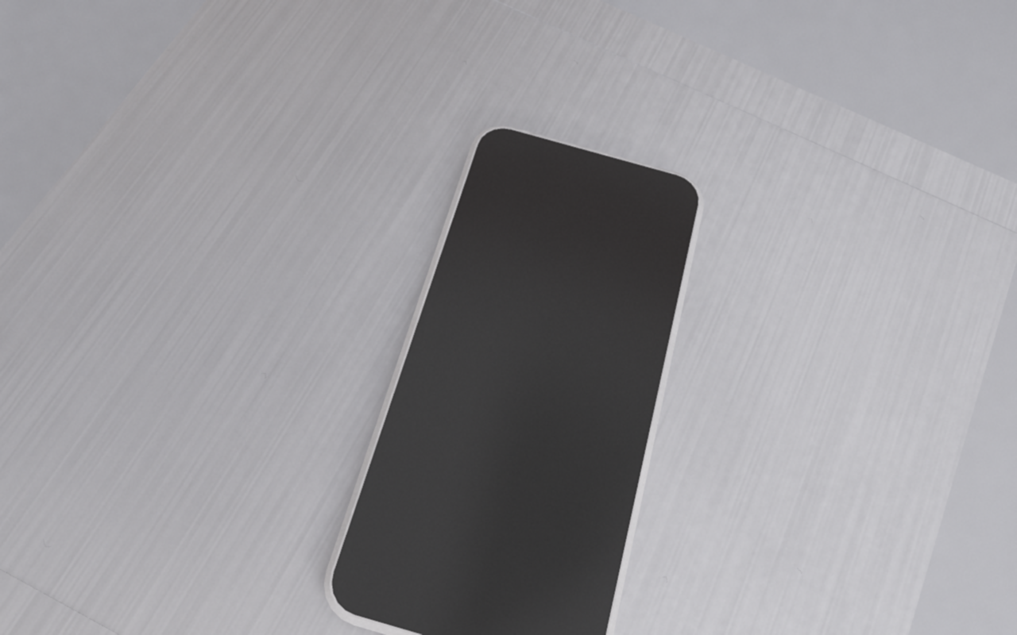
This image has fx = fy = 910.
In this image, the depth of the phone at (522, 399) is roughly 245 mm.
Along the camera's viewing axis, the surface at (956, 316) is 275 mm out.
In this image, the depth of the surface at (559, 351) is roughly 251 mm.
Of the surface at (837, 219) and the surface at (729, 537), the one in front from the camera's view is the surface at (729, 537).
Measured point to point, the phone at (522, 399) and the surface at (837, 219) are 119 mm apart.
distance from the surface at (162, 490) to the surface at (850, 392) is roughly 193 mm
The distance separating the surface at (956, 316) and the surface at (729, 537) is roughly 102 mm.
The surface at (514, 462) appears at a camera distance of 238 mm.
